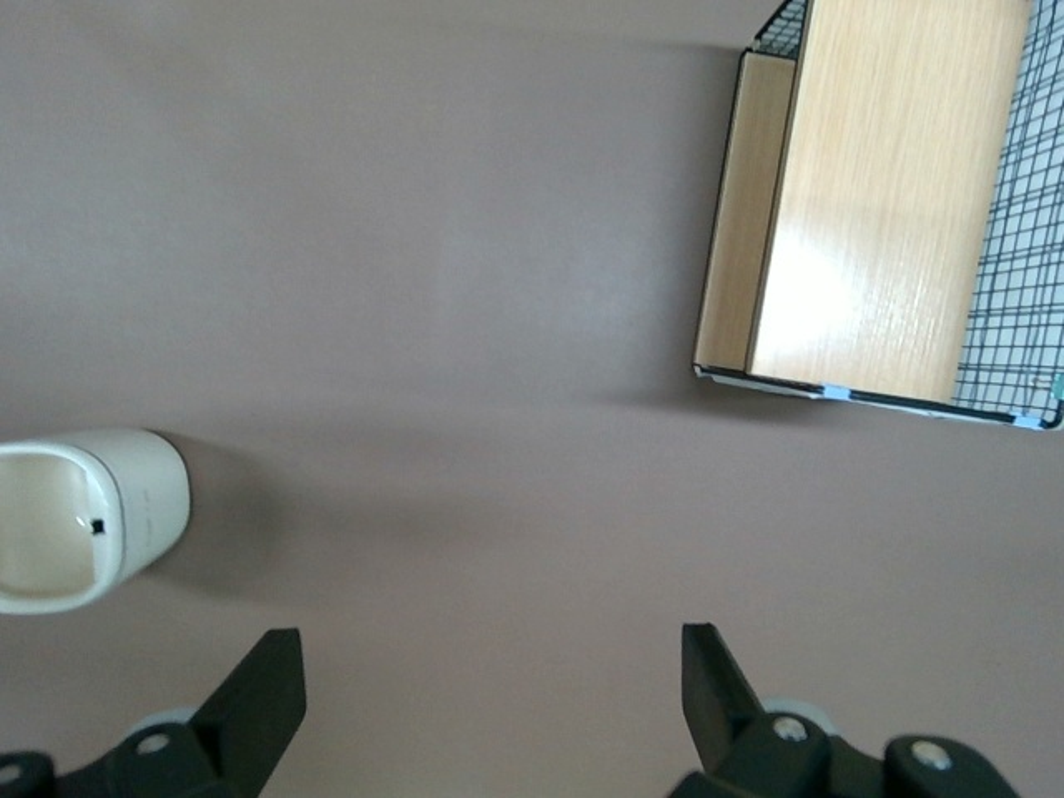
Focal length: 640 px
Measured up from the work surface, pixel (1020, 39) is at 0.153 meters.
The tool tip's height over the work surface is 0.462 meters.
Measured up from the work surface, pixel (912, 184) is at 0.155 meters.
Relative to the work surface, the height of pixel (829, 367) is 0.156 meters.
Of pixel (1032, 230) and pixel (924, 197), pixel (1032, 230) is higher.
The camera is 0.611 meters above the work surface.
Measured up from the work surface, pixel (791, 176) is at 0.155 meters.
